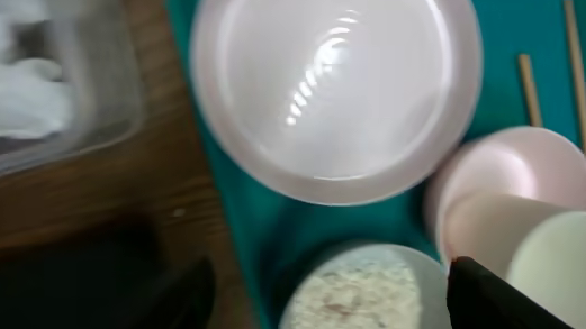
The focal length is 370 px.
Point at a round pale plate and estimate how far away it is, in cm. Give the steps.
Pixel: (337, 45)
Edge pixels: (192, 71), (480, 71)
Size in the image = 480 - 192 = 288 px
Actual size: about 19.0 cm
Distance = focal length * actual size / size in the image = 370 * 19.0 / 288 = 24.4 cm
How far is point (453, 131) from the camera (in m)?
0.26
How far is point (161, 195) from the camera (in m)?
0.24
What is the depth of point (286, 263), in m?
0.26
